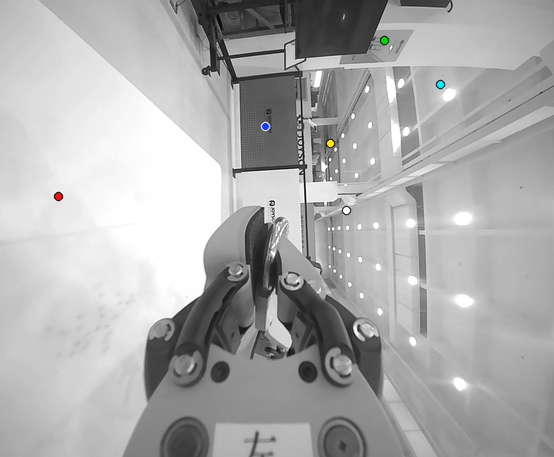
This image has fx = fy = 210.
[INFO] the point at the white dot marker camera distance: 807 cm
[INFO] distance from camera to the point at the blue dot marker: 343 cm
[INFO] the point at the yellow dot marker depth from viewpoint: 758 cm
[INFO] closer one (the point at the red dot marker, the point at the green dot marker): The point at the red dot marker
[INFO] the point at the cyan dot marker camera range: 423 cm
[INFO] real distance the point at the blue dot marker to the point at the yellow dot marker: 497 cm
